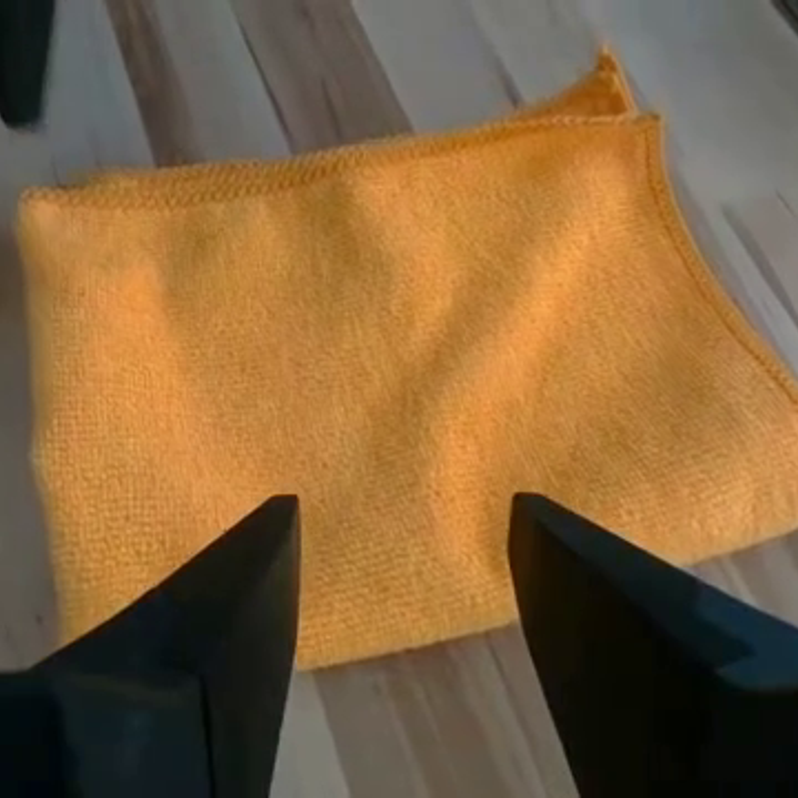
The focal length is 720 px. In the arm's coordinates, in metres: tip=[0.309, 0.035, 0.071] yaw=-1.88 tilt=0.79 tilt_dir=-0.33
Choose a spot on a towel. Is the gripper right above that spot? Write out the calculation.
Towel: at (400, 355)
Where the gripper would land: (379, 610)
Offset right in the picture ≈ 0.007 m
Offset up in the picture ≈ 0.073 m
Picture right, in the arm's axes = (cos(yaw), sin(yaw)) = (cos(-1.88), sin(-1.88)) = (-0.304, -0.953)
Picture up, in the arm's axes = (-sin(yaw), cos(yaw)) = (0.953, -0.304)
Move = offset right × picture right + offset up × picture up = 0.007 × (-0.304, -0.953) + 0.073 × (0.953, -0.304) = (0.067, -0.029) m
Goal = tip + move = (0.309, 0.035) + (0.067, -0.029) = (0.376, 0.006) m
Distance to move = √(0.067² + (-0.029)²) = 0.073 m
Lined up (within 0.02 m)? 0.073 ≥ 0.02, so no
